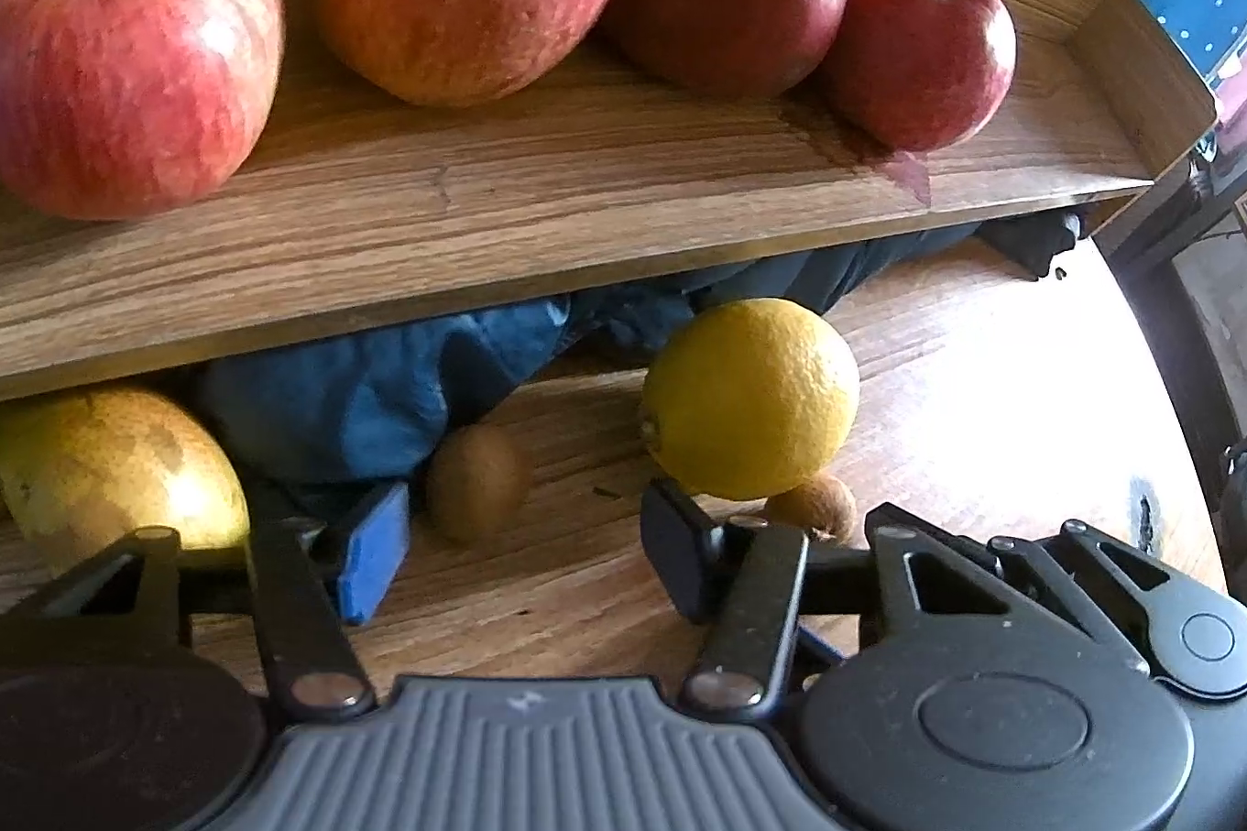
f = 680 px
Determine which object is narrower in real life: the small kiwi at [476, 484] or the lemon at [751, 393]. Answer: the small kiwi
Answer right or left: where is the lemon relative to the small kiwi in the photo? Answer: right
